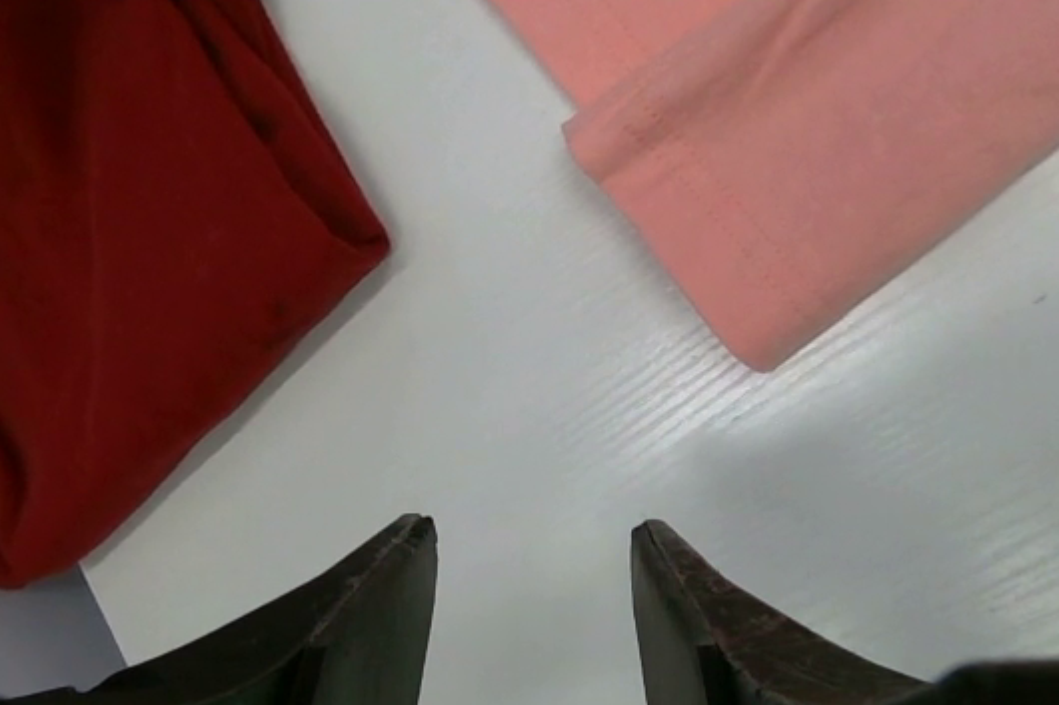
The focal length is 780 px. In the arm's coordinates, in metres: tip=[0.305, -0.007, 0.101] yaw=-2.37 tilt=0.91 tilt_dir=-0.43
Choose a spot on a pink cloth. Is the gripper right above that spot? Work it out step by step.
Pink cloth: pixel (798, 118)
Where the gripper would land: (667, 481)
Offset right in the picture ≈ 0.038 m
Offset up in the picture ≈ 0.097 m
Picture right, in the arm's axes = (cos(yaw), sin(yaw)) = (cos(-2.37), sin(-2.37)) = (-0.717, -0.697)
Picture up, in the arm's axes = (-sin(yaw), cos(yaw)) = (0.697, -0.717)
Move = offset right · picture right + offset up · picture up = 0.038 · (-0.717, -0.697) + 0.097 · (0.697, -0.717) = (0.040, -0.096) m
New position = tip + move = (0.305, -0.007) + (0.040, -0.096) = (0.345, -0.103) m
Length of the move = √(0.040² + (-0.096)²) = 0.104 m
Lined up (within 0.02 m)? 0.104 ≥ 0.02, so no
